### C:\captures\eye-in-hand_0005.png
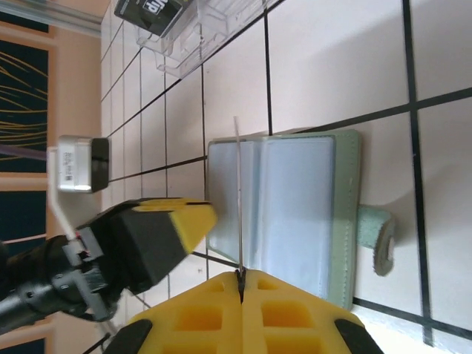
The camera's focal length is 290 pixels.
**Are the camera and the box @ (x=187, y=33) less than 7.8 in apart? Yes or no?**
No

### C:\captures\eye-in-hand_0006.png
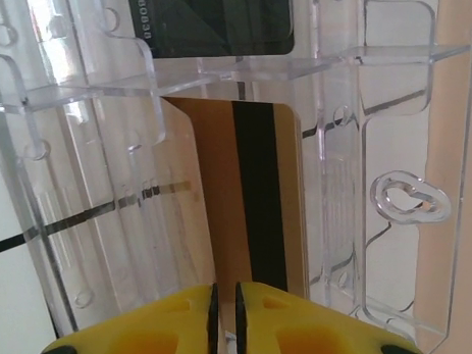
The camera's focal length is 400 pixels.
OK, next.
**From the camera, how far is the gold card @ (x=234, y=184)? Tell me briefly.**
Somewhere near 4.6 in.

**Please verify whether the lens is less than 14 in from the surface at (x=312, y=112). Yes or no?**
Yes

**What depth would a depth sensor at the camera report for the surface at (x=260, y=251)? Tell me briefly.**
It's 4.7 in away.

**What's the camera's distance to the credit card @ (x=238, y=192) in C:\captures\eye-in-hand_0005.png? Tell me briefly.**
Maybe 9.0 in.

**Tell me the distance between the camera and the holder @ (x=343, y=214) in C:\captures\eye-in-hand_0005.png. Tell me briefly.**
Somewhere near 6.3 in.

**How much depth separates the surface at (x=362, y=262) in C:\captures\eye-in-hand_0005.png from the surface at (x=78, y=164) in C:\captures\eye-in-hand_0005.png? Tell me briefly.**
It's 2.2 in farther away.

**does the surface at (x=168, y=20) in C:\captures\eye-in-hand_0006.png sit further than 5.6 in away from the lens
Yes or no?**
No

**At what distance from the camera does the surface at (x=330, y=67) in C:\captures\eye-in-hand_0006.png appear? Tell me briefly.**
It's 8.4 in away.

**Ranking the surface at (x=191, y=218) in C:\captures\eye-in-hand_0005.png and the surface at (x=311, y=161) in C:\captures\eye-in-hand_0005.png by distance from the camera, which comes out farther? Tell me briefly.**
The surface at (x=191, y=218) in C:\captures\eye-in-hand_0005.png is deeper.

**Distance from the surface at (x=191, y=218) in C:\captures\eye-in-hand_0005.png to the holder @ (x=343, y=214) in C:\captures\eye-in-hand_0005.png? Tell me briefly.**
Around 4.4 in, point to point.

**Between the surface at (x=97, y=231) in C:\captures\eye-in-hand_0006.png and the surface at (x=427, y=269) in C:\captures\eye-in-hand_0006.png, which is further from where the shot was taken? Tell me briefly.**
Farther: the surface at (x=427, y=269) in C:\captures\eye-in-hand_0006.png

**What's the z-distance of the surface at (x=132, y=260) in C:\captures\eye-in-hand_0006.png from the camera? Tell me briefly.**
Close to 6.5 in.

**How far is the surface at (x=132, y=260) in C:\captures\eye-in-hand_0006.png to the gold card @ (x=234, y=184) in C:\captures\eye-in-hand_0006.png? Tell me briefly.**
My estimate is 2.8 in.

